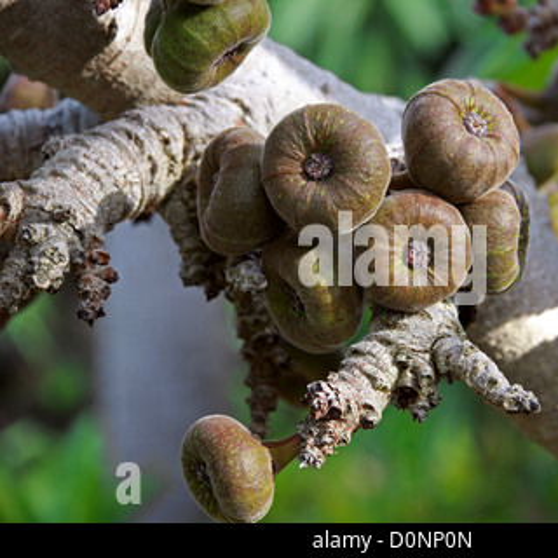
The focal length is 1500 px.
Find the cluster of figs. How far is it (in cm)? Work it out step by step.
Position in the image: (368, 210)
Edges: (201, 234), (511, 185)
Apparent size = sqrt((511 - 201)**2 + (234 - 185)**2) = 314 px
Physical size ~ 9.9 cm
Depth = focal length * physical size / apparent size = 1500 * 9.9 / 314 = 47.3 cm
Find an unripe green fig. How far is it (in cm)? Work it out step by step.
Position in the image: (234, 194)
Edges: (231, 128), (238, 255)
Apparent size = sqrt((238 - 231)**2 + (255 - 128)**2) = 127 px
Physical size ~ 4.1 cm
Depth = focal length * physical size / apparent size = 1500 * 4.1 / 127 = 48.4 cm
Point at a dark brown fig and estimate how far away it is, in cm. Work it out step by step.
Position in the image: (325, 168)
Edges: (278, 124), (375, 211)
Apparent size = sqrt((375 - 278)**2 + (211 - 124)**2) = 130 px
Physical size ~ 4.0 cm
Depth = focal length * physical size / apparent size = 1500 * 4.0 / 130 = 46.2 cm
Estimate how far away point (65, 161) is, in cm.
49.4
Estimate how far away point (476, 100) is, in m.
0.477
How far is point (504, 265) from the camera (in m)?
0.482
